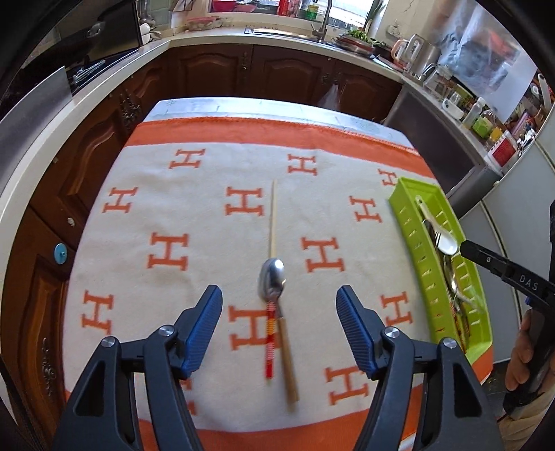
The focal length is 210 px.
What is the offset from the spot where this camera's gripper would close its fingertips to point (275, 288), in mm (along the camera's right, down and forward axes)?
(-1, 17, 74)

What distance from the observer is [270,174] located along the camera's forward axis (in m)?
0.29

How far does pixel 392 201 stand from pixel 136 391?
0.42 meters

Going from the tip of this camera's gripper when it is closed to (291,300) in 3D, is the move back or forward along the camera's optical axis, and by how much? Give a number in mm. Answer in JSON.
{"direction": "forward", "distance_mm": 79}

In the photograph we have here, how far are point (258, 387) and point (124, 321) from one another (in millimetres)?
147

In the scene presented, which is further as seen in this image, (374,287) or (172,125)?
(172,125)

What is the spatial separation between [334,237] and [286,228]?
0.06 meters

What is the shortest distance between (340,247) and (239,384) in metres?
0.19

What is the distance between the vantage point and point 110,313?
16.2 centimetres

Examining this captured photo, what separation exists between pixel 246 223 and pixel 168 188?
11.8 cm

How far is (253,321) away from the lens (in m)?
0.19

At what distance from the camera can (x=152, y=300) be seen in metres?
0.18

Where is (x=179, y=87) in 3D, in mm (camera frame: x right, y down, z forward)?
(-429, -655, 706)

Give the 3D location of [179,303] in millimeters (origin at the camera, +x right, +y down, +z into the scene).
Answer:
(-95, 66, 186)

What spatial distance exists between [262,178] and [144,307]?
0.22m

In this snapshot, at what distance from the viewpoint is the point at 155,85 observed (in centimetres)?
54.6

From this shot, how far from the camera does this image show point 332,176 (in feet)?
1.03

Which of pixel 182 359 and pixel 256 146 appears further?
pixel 256 146

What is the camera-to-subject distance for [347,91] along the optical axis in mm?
818

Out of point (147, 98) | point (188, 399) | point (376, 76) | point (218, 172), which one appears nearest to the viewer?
point (188, 399)

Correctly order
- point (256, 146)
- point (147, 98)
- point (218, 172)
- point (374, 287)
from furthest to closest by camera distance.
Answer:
point (147, 98), point (256, 146), point (218, 172), point (374, 287)

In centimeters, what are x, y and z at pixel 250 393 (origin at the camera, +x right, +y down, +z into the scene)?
(-2.4, 14.5, 15.5)

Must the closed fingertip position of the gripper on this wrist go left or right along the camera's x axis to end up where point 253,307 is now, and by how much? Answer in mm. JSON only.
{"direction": "left", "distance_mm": 22}

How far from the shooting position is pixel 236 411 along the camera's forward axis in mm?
144

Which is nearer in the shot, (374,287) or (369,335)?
(369,335)

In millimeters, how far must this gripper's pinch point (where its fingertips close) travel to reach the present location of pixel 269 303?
79

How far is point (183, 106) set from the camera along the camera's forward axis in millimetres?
369
